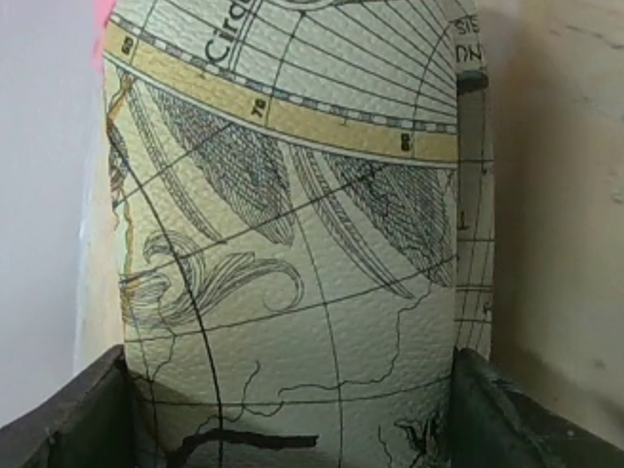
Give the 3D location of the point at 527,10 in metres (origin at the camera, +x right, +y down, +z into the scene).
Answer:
(0.047, -0.049, 0.166)

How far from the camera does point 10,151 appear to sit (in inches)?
22.47

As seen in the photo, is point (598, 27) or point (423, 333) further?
point (598, 27)

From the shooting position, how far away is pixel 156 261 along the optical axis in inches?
4.79

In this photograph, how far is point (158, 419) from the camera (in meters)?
0.128

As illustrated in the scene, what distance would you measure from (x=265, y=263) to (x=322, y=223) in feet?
0.037

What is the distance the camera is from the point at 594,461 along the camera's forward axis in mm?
89

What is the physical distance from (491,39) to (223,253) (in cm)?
9.2

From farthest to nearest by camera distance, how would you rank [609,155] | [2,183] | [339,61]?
[2,183], [609,155], [339,61]

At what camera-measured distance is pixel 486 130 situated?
14.0cm

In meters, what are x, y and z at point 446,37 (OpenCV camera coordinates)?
(0.022, -0.032, 0.122)

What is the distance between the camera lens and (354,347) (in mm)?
124

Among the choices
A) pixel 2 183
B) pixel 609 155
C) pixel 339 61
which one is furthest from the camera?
pixel 2 183

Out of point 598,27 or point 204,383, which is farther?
point 598,27

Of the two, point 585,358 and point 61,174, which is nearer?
point 585,358

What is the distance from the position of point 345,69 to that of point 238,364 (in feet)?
0.167

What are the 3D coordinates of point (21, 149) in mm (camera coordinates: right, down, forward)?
(-226, -66, 574)

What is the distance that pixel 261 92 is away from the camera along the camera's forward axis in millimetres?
116

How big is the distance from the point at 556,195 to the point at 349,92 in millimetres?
62

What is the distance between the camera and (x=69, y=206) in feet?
1.998

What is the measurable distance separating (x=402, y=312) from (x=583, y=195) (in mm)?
52

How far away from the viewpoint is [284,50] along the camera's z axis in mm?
116
